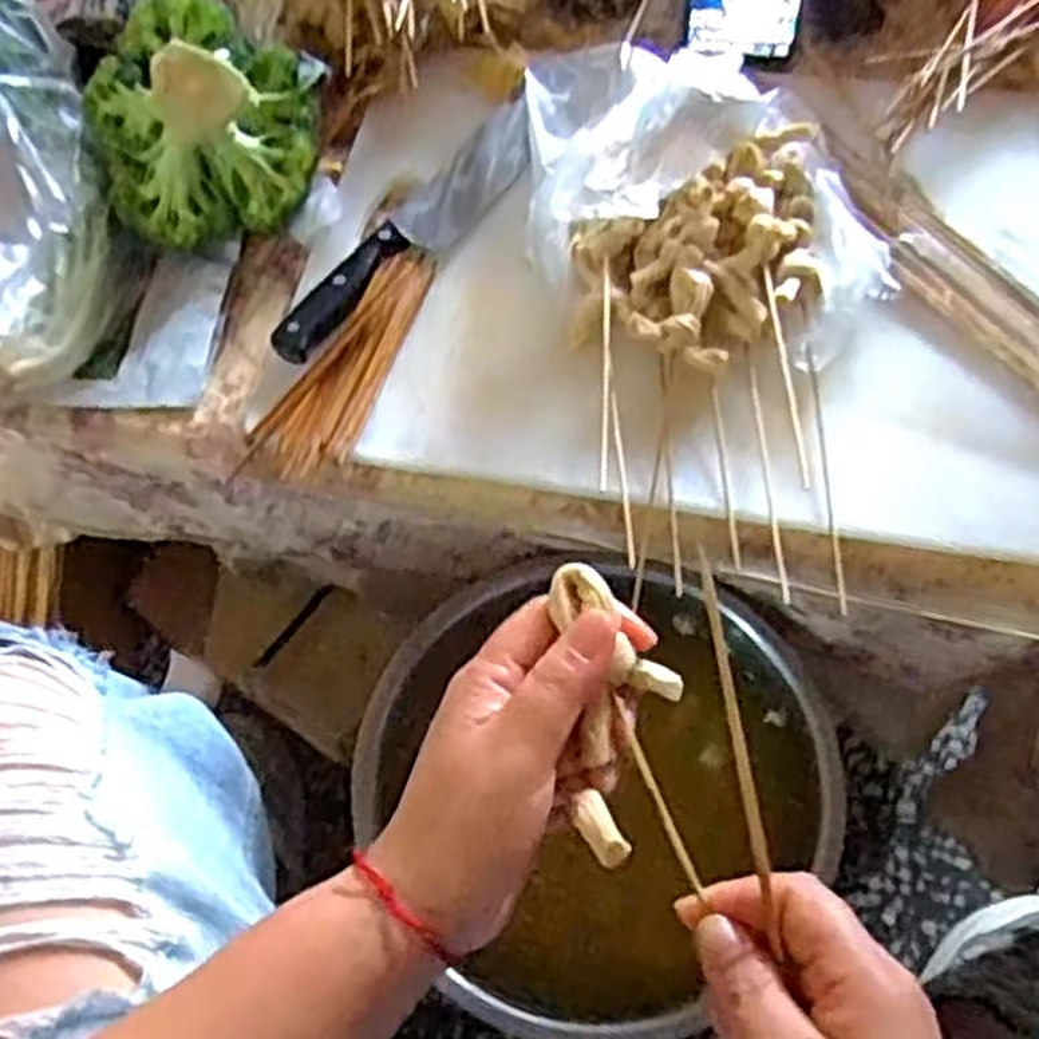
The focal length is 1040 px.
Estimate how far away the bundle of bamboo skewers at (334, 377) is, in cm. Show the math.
Edge pixels: (412, 251), (230, 482)
True size ≈ 16.4 cm
Size in the image = sqrt((412 - 230)^2 + (482 - 251)^2) = 294 px
Depth = focal length * true size / size in the image = 1040 * 16.4 / 294 = 58.0 cm
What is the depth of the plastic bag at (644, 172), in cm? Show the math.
Edge pixels: (530, 246), (886, 246)
True size ≈ 18.7 cm
Size in the image = 886 - 530 = 356 px
Depth = focal length * true size / size in the image = 1040 * 18.7 / 356 = 54.6 cm
